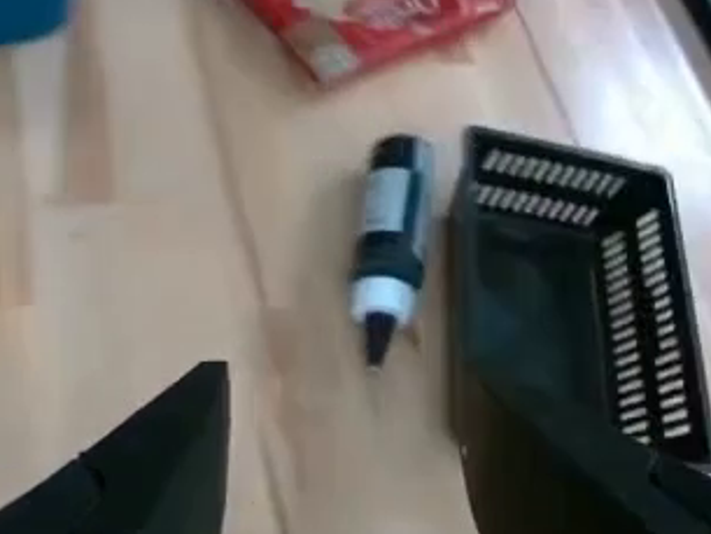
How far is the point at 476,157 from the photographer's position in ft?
1.26

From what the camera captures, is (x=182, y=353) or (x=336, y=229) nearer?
(x=182, y=353)

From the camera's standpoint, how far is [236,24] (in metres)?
0.43

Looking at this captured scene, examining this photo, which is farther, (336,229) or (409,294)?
(336,229)

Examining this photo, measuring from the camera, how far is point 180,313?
0.34 metres

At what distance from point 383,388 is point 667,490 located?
0.29 meters

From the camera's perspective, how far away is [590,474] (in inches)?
2.90

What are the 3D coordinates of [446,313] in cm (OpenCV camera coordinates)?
(4.4, 2.3, 38.5)

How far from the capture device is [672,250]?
380mm

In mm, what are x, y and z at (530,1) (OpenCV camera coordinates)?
(113, -174, 511)

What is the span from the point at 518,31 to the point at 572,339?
20.9cm

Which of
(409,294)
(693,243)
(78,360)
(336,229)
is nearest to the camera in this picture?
(78,360)

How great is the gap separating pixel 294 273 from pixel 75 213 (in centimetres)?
10.8

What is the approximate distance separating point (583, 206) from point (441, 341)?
111 mm

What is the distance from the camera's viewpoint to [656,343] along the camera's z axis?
1.228 ft

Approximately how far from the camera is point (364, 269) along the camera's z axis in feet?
1.16

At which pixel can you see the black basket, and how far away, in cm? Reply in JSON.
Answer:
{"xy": [572, 290], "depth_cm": 41.4}

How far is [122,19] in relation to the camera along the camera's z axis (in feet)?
1.33
